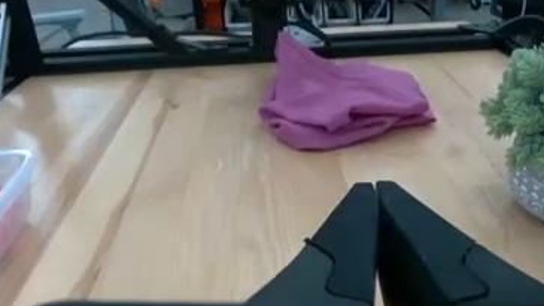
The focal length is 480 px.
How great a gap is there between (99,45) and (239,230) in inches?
22.58

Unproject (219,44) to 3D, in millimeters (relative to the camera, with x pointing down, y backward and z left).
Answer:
(-177, -792, 83)

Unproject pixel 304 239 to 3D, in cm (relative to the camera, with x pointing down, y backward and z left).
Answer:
(6.5, -37.1, -2.6)

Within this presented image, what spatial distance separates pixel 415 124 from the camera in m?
0.535

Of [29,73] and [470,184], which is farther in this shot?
[29,73]

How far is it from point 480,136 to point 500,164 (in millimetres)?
58

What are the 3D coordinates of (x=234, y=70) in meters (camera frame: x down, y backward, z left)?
(-0.123, -0.730, 0.054)

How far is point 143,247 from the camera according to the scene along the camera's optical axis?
38.8 centimetres

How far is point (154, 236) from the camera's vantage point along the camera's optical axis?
0.398 m

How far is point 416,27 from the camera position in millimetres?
841

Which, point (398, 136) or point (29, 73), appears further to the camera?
point (29, 73)

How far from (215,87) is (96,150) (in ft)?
0.651

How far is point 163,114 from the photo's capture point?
60.6 centimetres

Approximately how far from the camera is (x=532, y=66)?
1.060ft

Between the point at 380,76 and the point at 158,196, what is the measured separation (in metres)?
0.300

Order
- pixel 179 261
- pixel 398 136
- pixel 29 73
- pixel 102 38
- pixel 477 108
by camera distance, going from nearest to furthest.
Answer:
pixel 179 261 < pixel 398 136 < pixel 477 108 < pixel 29 73 < pixel 102 38

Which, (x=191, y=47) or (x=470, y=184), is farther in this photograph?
(x=191, y=47)

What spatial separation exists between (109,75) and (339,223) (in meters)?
0.723

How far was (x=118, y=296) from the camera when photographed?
34.4 cm

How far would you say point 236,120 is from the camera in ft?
1.897

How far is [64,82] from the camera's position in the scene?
72.8cm

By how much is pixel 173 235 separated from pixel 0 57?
46.8 cm

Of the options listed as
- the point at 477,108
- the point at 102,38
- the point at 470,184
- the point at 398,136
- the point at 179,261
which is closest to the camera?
the point at 179,261
